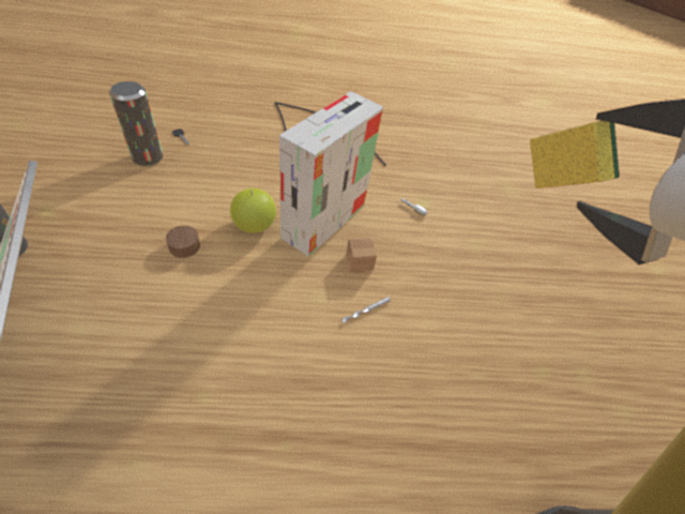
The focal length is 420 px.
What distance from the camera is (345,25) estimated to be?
1.208m

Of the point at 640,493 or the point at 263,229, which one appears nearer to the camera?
the point at 640,493

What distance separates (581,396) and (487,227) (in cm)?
30.4

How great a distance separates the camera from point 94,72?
914mm

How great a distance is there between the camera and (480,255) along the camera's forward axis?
68.6cm

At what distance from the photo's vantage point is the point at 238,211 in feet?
2.036

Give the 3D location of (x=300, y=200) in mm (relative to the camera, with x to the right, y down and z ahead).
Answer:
(-58, -77, 572)

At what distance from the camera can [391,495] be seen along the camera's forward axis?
44.9 cm

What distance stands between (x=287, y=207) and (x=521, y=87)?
2.653 feet

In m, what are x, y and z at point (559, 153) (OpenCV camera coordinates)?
(0.232, -0.110, 0.446)

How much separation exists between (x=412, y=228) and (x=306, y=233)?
0.198 meters

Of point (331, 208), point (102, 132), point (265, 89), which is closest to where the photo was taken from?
point (331, 208)

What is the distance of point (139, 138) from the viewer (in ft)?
2.266

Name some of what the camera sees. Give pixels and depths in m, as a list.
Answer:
- box (326,169): 0.544 m
- can (136,122): 0.669 m
- cube (361,254): 0.613 m
- sponge (576,155): 0.426 m

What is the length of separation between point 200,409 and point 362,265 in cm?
29.1

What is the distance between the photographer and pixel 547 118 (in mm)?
990

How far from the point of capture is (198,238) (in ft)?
2.049
